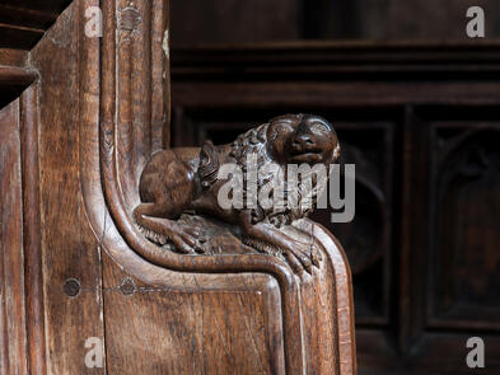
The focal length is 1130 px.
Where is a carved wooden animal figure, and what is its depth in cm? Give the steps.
Pixel: (202, 186)
Endpoints: (134, 214), (337, 155)
Apparent size = sqrt((337 - 134)**2 + (214 - 155)**2) = 211 px
Actual size ~ 16.0 cm
Depth = focal length * actual size / apparent size = 1130 * 16.0 / 211 = 85.7 cm
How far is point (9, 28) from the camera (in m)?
0.81
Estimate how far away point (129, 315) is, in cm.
82.5
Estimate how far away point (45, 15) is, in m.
0.82
